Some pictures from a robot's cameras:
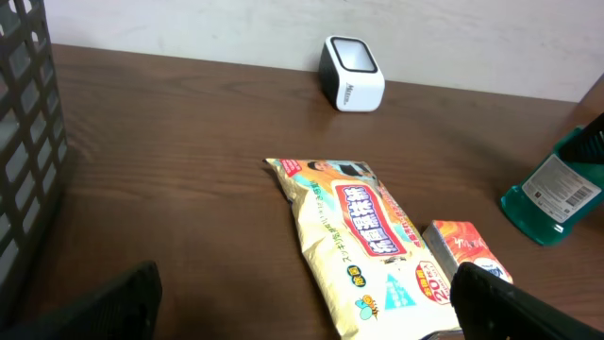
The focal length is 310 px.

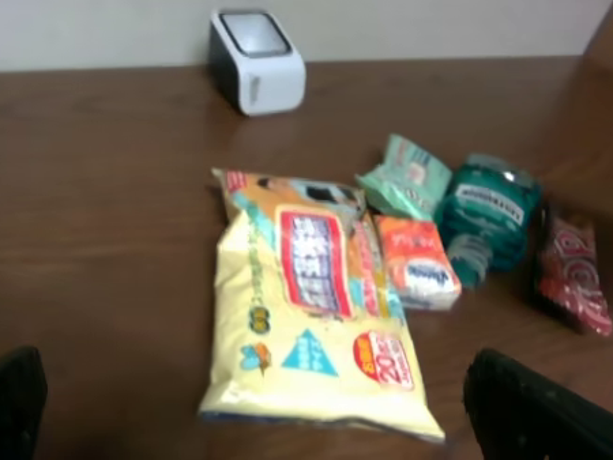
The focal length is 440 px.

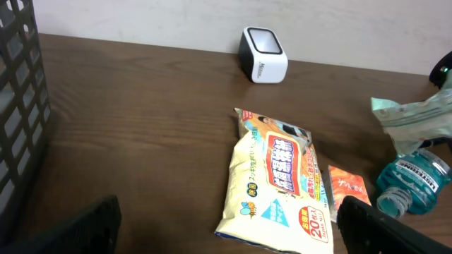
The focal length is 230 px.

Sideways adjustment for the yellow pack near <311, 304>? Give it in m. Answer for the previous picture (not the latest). Right by 0.037 m
